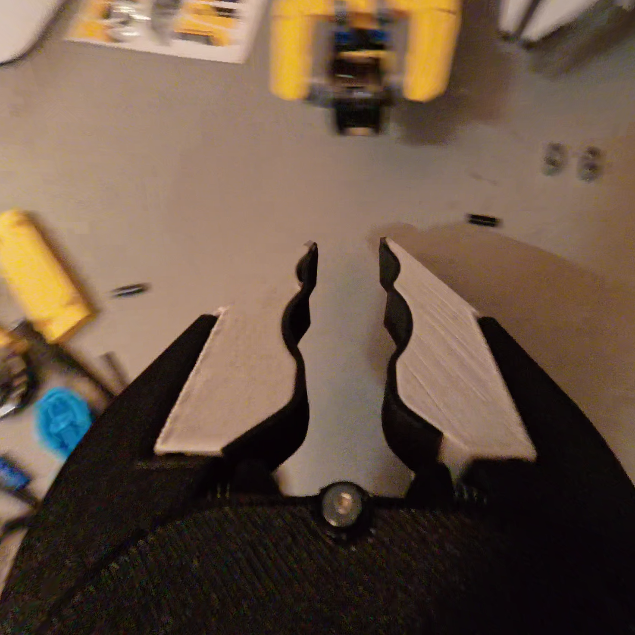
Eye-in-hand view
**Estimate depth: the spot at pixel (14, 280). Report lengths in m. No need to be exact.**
Approximately 0.21m.

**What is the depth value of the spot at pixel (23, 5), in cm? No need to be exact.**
It's roughly 25cm from the lens.

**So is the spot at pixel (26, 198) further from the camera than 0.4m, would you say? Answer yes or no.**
No

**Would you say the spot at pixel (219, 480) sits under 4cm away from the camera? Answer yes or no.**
No

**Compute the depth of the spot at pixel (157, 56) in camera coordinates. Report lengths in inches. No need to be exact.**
Around 9in.

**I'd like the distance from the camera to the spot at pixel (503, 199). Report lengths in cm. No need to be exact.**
Somewhere near 18cm.

